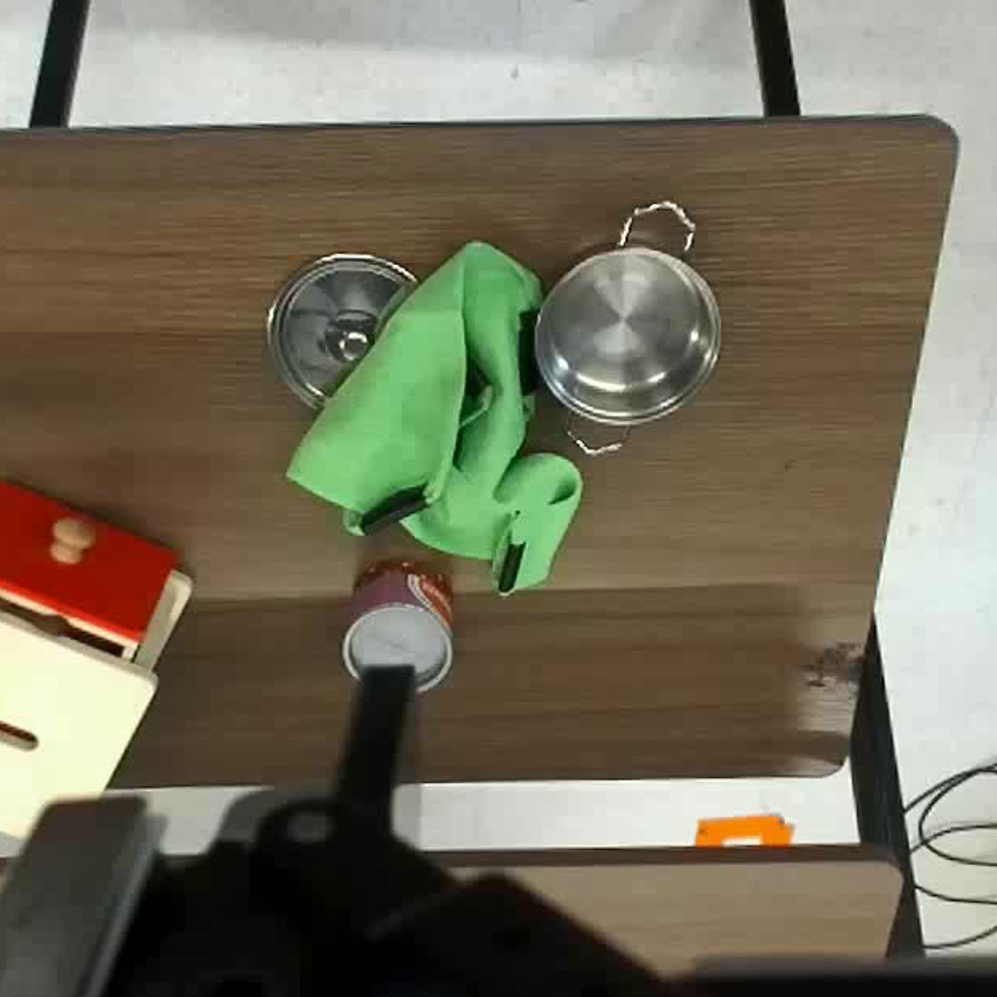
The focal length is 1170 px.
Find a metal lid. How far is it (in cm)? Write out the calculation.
Pixel: (337, 324)
Edge pixels: (282, 371), (375, 257)
Size in pixels = √((375 − 282)² + (371 − 257)²) = 147 px
True size ≈ 8.4 cm
Depth = focal length × true size ÷ size in pixels = 1170 × 8.4 ÷ 147 = 66.9 cm
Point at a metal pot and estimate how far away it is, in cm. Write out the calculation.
Pixel: (629, 337)
Edge pixels: (559, 400), (696, 273)
Size in pixels = √((696 − 559)² + (400 − 273)²) = 187 px
True size ≈ 10.1 cm
Depth = focal length × true size ÷ size in pixels = 1170 × 10.1 ÷ 187 = 63.2 cm
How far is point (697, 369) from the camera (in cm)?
64.7
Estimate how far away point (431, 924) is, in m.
0.092
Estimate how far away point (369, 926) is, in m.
0.095
